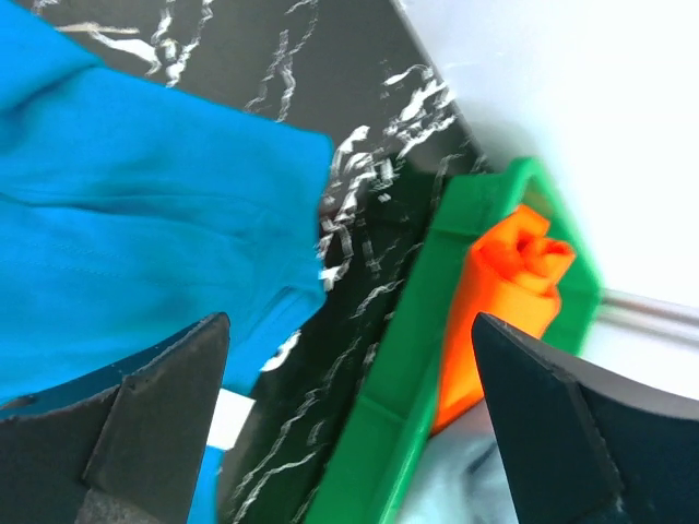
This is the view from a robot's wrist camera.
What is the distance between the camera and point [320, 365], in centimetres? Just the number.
26.3
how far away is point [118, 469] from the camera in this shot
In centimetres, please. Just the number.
8.0
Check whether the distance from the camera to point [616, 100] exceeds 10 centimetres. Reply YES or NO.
YES
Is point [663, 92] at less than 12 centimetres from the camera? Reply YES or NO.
NO
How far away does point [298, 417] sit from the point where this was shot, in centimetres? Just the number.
25.9
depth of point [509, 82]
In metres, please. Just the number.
0.261
